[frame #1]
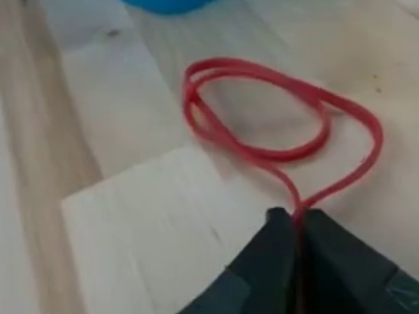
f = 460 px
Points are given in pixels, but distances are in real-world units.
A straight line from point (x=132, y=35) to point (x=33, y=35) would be 1.7 in long.
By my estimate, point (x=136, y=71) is 6.2 in from the camera.
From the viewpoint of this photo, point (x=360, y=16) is 6.0 in away.
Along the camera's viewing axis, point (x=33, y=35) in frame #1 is 7.4 in out.
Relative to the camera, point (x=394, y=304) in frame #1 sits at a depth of 2.4 in.
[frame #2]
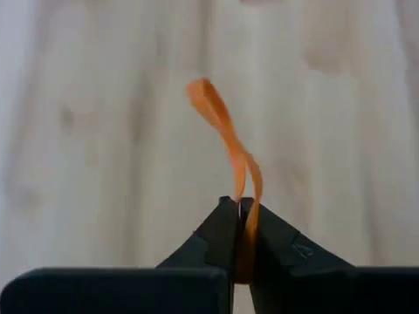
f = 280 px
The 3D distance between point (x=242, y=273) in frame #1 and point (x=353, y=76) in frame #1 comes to 3.3 in.
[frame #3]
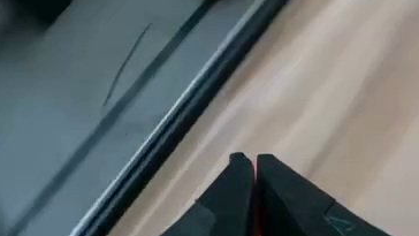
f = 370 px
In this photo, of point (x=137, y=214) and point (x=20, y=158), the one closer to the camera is point (x=137, y=214).
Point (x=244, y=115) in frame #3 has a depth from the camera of 14.9 in.
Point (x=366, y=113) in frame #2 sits 9.6 in from the camera.
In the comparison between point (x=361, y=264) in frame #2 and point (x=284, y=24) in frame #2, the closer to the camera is point (x=361, y=264) in frame #2.
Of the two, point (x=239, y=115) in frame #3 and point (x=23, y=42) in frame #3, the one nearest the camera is point (x=239, y=115) in frame #3.
